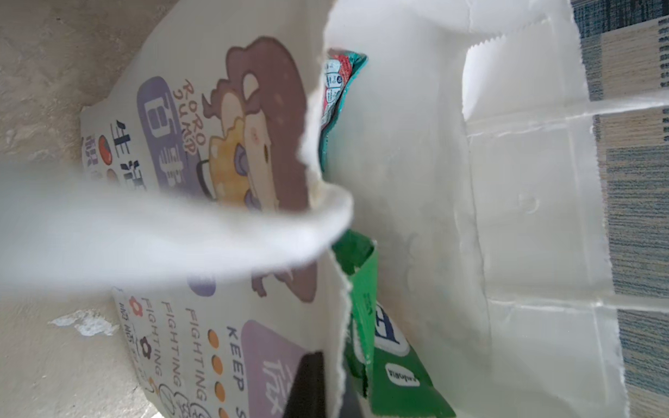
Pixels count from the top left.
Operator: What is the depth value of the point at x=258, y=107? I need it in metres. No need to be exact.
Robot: about 0.08 metres
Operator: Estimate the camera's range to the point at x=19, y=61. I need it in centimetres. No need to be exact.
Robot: about 23 centimetres
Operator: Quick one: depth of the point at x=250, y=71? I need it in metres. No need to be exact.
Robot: about 0.08 metres
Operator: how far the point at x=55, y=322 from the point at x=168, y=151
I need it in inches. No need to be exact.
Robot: about 8 inches
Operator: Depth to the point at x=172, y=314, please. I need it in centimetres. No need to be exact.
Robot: about 16 centimetres
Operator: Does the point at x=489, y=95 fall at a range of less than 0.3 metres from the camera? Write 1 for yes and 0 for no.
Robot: 1
